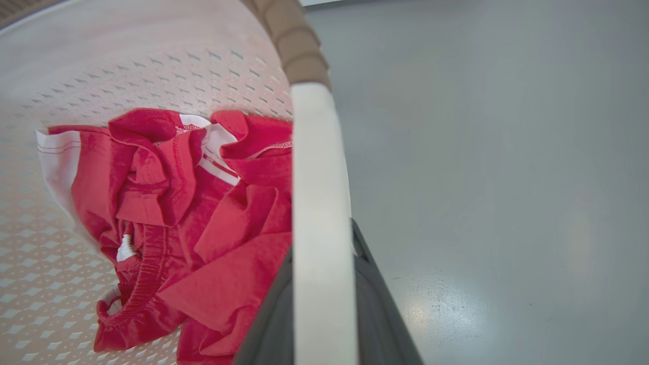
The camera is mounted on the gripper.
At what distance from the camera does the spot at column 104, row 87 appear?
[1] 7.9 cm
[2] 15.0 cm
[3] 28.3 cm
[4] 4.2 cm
2
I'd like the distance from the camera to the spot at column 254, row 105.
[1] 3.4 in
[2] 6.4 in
2
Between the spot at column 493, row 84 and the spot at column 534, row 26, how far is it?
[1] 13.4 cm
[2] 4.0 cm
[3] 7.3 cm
2
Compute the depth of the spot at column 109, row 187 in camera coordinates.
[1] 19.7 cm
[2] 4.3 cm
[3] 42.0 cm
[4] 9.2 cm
1
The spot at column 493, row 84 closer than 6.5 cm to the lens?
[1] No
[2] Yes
1
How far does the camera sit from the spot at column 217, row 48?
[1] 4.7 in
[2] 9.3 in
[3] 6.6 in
1
